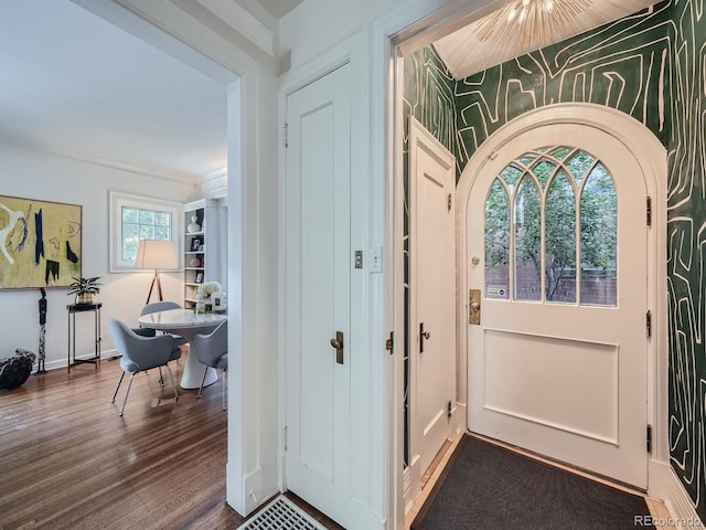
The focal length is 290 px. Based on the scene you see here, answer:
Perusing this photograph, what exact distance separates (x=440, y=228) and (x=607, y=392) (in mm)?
1378

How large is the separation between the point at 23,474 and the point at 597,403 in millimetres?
3468

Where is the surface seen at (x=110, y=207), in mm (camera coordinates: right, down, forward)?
(-3276, -784, 3982)

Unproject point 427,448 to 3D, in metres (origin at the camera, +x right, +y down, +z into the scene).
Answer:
(0.45, 1.11, 1.78)

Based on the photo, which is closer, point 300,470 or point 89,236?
point 300,470

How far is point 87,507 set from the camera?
152cm

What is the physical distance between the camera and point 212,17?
53.1 inches

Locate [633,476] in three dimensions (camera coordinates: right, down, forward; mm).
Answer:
(1576, 1186, 1652)

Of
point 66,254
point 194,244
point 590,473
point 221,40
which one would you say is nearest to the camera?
point 221,40

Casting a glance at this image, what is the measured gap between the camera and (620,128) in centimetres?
169

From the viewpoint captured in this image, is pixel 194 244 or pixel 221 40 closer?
pixel 221 40

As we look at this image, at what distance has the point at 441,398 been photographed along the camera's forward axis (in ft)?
6.49

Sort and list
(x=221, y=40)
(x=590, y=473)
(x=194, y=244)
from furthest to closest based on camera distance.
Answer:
1. (x=194, y=244)
2. (x=590, y=473)
3. (x=221, y=40)

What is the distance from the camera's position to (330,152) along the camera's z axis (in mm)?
1432

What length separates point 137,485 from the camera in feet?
5.48

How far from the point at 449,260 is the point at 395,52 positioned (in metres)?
1.31

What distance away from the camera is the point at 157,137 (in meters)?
3.26

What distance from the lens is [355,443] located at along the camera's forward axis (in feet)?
4.40

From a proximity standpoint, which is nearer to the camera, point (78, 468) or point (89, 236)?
point (78, 468)

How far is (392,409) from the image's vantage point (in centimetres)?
128

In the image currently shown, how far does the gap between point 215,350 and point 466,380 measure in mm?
2078

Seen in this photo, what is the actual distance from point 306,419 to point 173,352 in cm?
182

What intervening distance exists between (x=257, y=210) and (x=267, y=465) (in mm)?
1351
